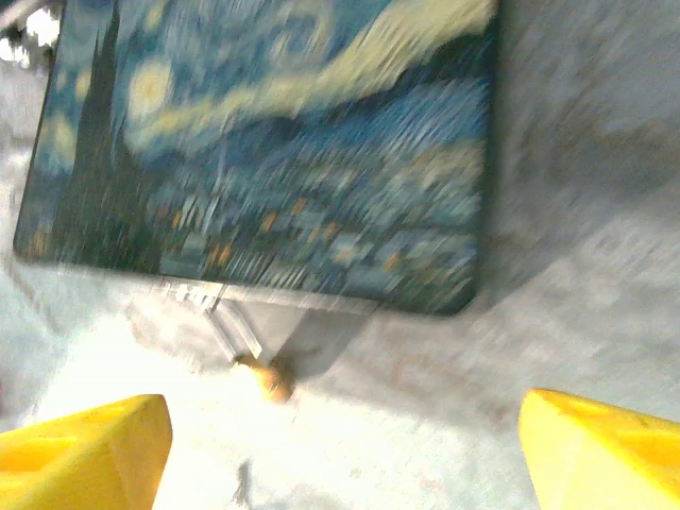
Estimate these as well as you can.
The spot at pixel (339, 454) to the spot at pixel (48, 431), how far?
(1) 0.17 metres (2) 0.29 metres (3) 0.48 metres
1
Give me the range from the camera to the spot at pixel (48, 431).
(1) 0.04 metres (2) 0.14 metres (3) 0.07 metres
3
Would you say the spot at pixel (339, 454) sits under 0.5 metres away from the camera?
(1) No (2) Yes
2
